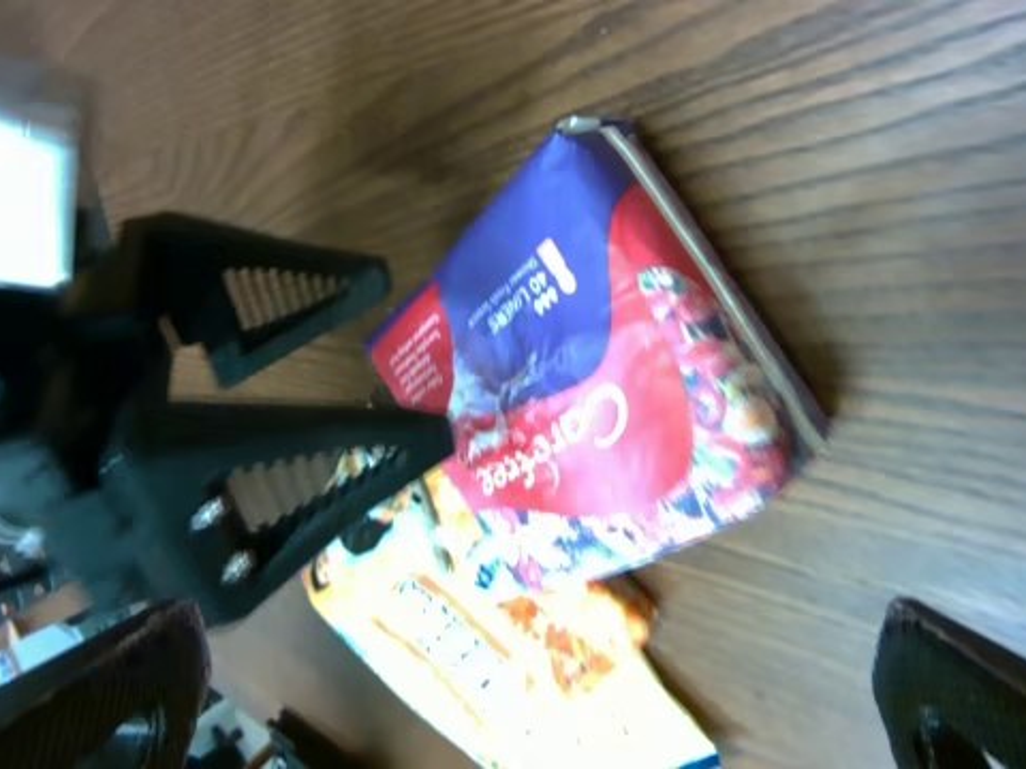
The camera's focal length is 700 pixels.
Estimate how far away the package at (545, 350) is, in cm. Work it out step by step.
Real size ≈ 11.5 cm
Edges: (466, 234), (678, 545)
Apparent size = √((678 − 466)² + (545 − 234)²) = 376 px
Distance = focal length × real size / apparent size = 700 × 11.5 / 376 = 21.4 cm
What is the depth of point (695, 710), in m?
0.30
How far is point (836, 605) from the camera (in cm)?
23.8
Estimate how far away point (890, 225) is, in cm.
19.1
